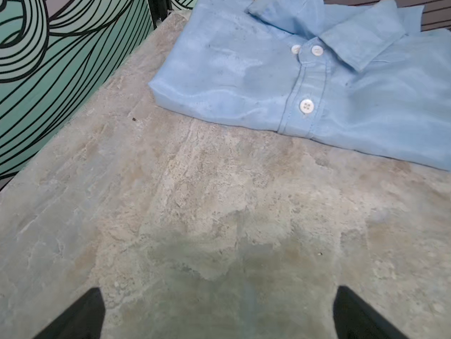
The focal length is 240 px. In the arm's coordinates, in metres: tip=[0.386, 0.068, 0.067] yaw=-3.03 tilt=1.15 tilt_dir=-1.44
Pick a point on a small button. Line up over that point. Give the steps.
Small button: pixel (306, 105)
Spot straight below the gripper: (220, 320)
Offset right in the image ≈ 0.077 m
Offset up in the image ≈ 0.138 m
Image right, in the arm's axes = (cos(yaw), sin(yaw)) = (cos(-3.03), sin(-3.03)) = (-0.994, -0.111)
Image up, in the arm's axes = (-sin(yaw), cos(yaw)) = (0.111, -0.994)
Move = offset right × image right + offset up × image up = 0.077 × (-0.994, -0.111) + 0.138 × (0.111, -0.994) = (-0.061, -0.146) m
Goal = tip + move = (0.386, 0.068) + (-0.061, -0.146) = (0.325, -0.078) m
Distance to move = √((-0.061)² + (-0.146)²) = 0.158 m
Already lined up (within 0.02 m)? 0.158 ≥ 0.02, so no
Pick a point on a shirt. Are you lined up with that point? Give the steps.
Shirt: pixel (337, 75)
Spot straight below the gripper: (220, 320)
Offset right in the image ≈ 0.117 m
Offset up in the image ≈ 0.178 m
Image right, in the arm's axes = (cos(yaw), sin(yaw)) = (cos(-3.03), sin(-3.03)) = (-0.994, -0.111)
Image up, in the arm's axes = (-sin(yaw), cos(yaw)) = (0.111, -0.994)
Move = offset right × image right + offset up × image up = 0.117 × (-0.994, -0.111) + 0.178 × (0.111, -0.994) = (-0.097, -0.190) m
Goal = tip + move = (0.386, 0.068) + (-0.097, -0.190) = (0.289, -0.122) m
Distance to move = √((-0.097)² + (-0.190)²) = 0.213 m
Lined up (within 0.02 m)? 0.213 ≥ 0.02, so no
